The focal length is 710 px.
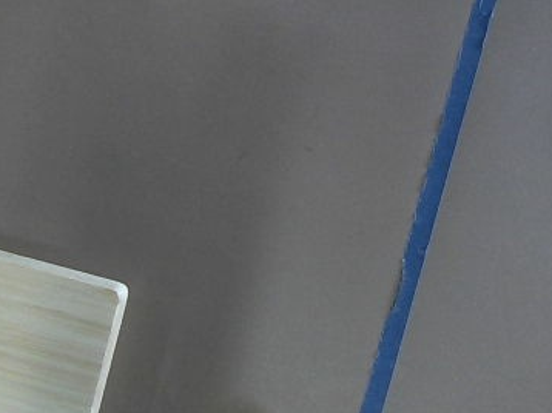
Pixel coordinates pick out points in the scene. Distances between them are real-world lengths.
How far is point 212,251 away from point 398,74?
4.87 inches

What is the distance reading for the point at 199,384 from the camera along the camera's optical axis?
0.353 m

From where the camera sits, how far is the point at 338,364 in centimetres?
34.9

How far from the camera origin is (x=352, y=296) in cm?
34.6

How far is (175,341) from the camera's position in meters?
0.352

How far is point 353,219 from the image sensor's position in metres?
0.342

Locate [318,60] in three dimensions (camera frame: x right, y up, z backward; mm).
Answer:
(20, 70, -337)

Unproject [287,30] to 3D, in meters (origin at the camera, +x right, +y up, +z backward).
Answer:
(0.005, 0.085, -0.336)

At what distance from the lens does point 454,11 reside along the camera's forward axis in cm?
33.1

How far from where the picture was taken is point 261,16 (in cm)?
33.7

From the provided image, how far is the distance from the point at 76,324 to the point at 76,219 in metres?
0.049

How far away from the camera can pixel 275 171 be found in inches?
13.49

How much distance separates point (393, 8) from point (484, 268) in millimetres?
132

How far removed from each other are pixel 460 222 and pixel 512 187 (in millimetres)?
30

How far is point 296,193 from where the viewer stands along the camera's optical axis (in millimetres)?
343

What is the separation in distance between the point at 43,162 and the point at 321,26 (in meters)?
0.149

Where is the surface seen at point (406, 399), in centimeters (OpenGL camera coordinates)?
(6.3, -9.2, -34.8)

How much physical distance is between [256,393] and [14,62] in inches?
7.79
